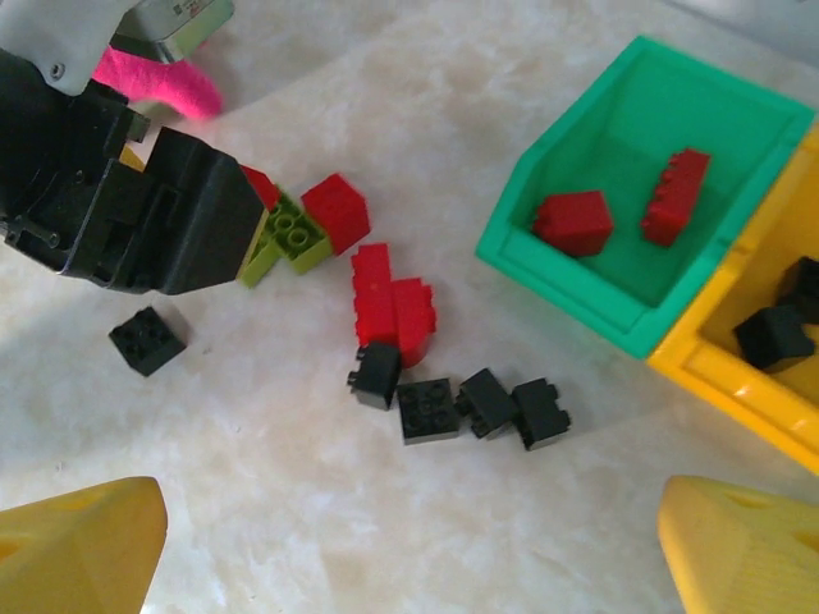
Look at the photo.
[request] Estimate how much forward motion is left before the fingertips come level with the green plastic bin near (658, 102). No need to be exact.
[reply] 31 cm forward.
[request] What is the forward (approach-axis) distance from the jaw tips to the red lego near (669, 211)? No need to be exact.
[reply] 25 cm more.
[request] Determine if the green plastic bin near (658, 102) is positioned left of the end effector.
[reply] nope
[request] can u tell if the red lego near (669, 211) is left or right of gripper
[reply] Right, I think.
